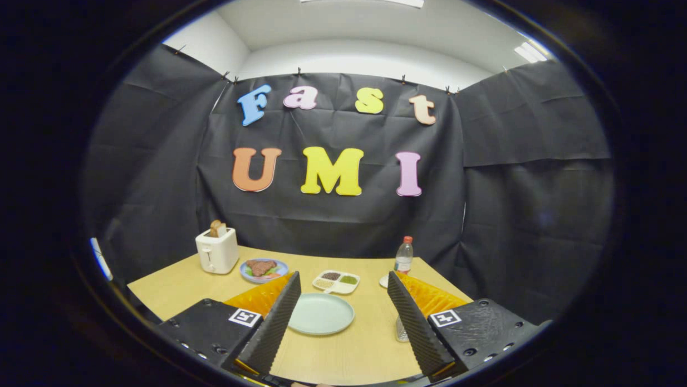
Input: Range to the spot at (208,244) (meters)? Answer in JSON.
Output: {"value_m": 0.467}
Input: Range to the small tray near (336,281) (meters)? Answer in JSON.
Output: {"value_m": 0.599}
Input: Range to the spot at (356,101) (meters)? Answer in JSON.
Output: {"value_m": 1.070}
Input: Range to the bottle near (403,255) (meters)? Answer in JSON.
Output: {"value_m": 0.567}
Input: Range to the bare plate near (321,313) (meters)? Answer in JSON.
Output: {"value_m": 0.394}
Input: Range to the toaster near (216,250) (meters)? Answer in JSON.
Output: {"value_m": 0.482}
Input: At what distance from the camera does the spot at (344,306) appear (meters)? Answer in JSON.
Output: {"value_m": 0.422}
